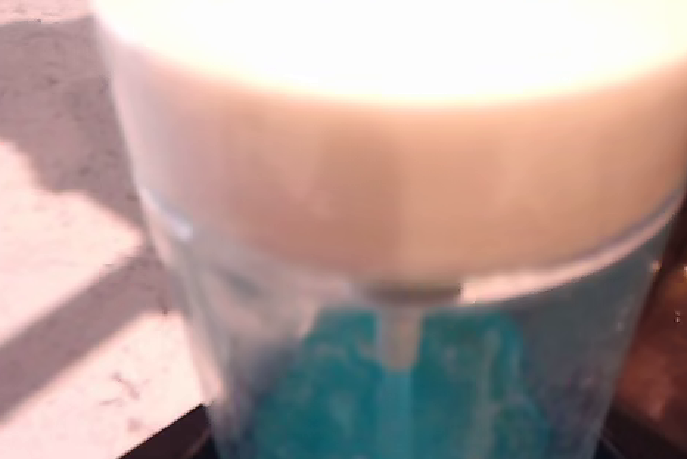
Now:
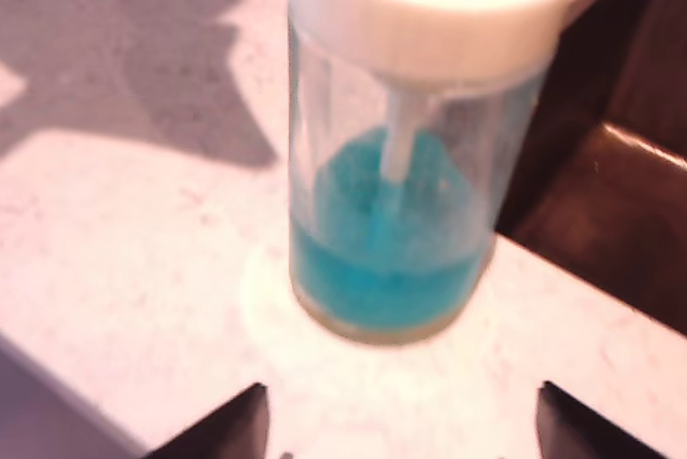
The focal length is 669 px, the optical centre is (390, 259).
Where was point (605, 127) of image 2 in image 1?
[686, 270]
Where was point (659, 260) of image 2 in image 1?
out of view
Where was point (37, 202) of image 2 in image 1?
out of view
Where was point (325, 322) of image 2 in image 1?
out of view
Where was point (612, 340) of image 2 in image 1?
out of view
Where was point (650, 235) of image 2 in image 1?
out of view
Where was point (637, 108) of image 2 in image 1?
out of view
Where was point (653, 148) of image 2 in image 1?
out of view
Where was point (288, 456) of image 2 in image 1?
out of view
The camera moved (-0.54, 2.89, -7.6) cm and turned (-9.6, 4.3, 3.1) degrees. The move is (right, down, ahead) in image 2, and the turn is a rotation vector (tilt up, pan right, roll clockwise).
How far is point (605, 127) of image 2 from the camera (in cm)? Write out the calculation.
In image 1: (686, 270)
Lens distortion: small
Without the rotation = (686, 270) rotated by (9.6, -4.3, -3.1) degrees = (628, 144)
Disparity in x = 628 - 605 = 23 px
Pixels from centre = 628 - 390 = 238 px
Depth = (focal length * move right - pixels from centre * move ahead) / disparity = (669 * (-0.54) - 238 * (-7.6)) / 23 = (-361.26 - (-1808.8)) / 23 = 1447.54 / 23 = 62.9 cm
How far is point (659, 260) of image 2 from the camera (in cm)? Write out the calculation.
In image 1: out of view, so can't triangulate
Depth ≈ 55.9 cm
